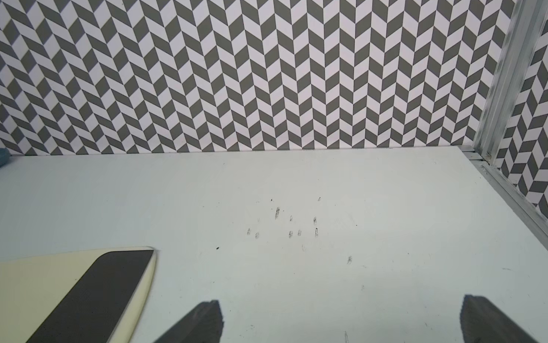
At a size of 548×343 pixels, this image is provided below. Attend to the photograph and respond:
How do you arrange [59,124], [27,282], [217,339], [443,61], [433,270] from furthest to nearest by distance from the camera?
[59,124], [443,61], [27,282], [433,270], [217,339]

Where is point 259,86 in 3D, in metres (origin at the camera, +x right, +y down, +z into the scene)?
(-0.021, -0.140, 0.444)

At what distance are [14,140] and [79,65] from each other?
22.9cm

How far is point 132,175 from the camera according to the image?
47.6cm

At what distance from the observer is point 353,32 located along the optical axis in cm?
37.4

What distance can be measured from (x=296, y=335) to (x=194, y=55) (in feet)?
1.331

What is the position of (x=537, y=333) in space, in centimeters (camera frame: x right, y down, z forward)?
(22.4, 12.9, 18.6)

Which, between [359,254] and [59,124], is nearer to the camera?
[359,254]

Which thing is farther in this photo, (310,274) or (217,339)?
(310,274)

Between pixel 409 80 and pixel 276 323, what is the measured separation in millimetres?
397

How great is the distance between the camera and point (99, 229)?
0.361 meters

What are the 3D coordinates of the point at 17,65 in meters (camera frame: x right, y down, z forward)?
(-0.421, -0.168, 0.480)

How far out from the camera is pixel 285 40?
0.397 metres

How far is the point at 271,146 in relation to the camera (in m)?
0.497

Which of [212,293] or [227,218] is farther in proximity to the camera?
[227,218]

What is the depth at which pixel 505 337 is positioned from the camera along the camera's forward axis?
0.063 m

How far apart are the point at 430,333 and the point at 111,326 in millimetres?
278

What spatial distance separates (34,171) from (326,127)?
0.533 m

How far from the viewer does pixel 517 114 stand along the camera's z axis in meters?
0.363

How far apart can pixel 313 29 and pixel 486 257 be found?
36.9cm

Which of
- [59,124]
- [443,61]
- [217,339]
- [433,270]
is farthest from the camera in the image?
[59,124]

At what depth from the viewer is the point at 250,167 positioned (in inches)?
17.91

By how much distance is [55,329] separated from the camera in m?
0.254
